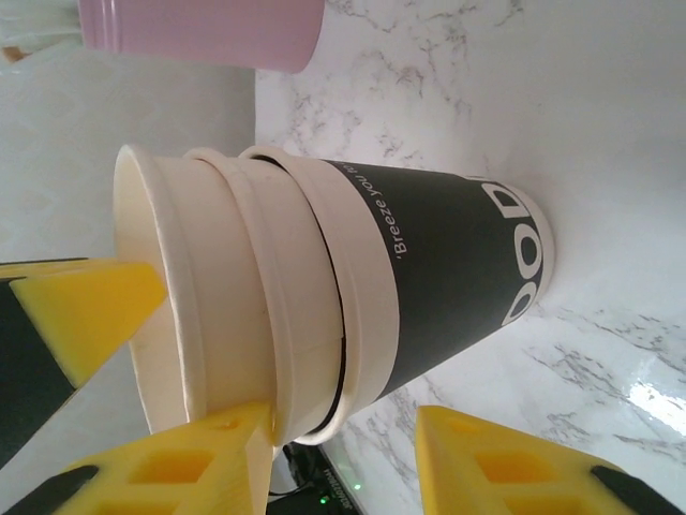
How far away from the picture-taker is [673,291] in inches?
5.15

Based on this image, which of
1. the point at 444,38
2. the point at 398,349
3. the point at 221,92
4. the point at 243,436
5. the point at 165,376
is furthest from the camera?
the point at 221,92

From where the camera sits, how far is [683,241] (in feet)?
0.417

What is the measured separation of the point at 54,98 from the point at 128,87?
2.78 inches

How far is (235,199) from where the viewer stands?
0.290ft

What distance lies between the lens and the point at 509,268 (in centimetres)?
13.5

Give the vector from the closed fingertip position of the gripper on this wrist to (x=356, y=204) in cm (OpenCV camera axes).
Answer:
(0.3, -5.0, 1.0)

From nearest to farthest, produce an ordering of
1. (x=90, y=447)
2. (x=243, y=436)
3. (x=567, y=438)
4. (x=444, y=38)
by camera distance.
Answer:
(x=243, y=436) < (x=567, y=438) < (x=444, y=38) < (x=90, y=447)

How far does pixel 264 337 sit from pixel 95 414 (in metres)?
0.590

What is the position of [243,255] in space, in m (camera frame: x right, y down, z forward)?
(-0.020, -0.001, 0.084)

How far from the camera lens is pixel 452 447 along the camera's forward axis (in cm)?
7.0

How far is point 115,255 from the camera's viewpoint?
1.647 feet

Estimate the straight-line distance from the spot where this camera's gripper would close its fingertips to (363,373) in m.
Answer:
0.012

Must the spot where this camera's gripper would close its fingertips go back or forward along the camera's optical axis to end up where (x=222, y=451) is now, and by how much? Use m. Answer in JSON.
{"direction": "back", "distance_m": 0.025}

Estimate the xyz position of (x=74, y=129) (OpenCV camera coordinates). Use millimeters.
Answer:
(-282, -139, 440)

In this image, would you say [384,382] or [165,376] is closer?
[384,382]

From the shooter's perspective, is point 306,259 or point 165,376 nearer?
point 306,259

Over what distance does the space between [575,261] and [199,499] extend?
15.1 centimetres

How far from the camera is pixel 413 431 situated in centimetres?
26.5

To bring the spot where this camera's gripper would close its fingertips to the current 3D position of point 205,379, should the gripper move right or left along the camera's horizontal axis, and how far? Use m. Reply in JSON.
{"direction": "left", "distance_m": 0.026}

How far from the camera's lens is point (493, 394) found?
0.202m

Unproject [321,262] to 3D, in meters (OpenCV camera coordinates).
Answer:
(-0.005, 0.000, 0.091)

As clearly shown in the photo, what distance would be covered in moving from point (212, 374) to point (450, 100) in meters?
0.179

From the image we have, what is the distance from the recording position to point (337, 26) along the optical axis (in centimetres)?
29.3

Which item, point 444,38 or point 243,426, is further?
point 444,38

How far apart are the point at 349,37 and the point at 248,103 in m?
0.268

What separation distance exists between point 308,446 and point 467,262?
0.362 m
